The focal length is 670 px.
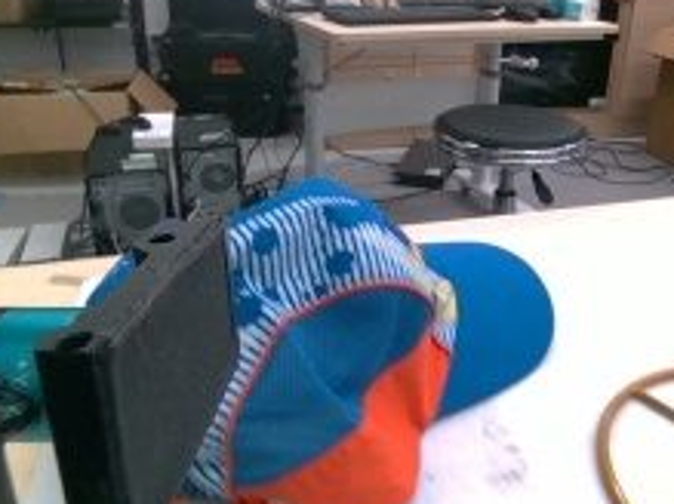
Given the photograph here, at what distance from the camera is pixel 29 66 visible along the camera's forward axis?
2874mm

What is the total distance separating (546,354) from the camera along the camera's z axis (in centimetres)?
34.7

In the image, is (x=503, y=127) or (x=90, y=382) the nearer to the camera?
(x=90, y=382)

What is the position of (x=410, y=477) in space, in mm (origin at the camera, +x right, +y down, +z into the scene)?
(28, 84, 249)

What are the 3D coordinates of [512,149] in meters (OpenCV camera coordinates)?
(0.332, -0.194, 1.219)

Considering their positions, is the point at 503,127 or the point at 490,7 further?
the point at 490,7

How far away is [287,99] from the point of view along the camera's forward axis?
272.9 cm

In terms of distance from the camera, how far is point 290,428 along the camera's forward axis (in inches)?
8.94

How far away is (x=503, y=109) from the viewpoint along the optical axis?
4.631ft

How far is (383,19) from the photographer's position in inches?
58.06

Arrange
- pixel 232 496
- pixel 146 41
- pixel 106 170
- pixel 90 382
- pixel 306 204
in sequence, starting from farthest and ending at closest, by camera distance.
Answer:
pixel 146 41
pixel 106 170
pixel 306 204
pixel 232 496
pixel 90 382

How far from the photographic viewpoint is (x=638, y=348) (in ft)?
1.147

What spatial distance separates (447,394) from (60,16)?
2.740 m

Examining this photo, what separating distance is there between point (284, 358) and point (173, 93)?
266.6 centimetres

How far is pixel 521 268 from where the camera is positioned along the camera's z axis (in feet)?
1.250

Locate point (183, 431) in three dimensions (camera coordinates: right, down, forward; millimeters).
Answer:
(-19, 22, 85)

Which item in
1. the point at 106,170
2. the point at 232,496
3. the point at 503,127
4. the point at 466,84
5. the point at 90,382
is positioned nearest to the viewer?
the point at 90,382

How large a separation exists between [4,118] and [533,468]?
2339 millimetres

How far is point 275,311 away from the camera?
0.789 feet

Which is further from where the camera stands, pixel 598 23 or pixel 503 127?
pixel 598 23

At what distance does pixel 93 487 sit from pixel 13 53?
10.418 ft

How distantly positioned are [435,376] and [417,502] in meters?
0.057
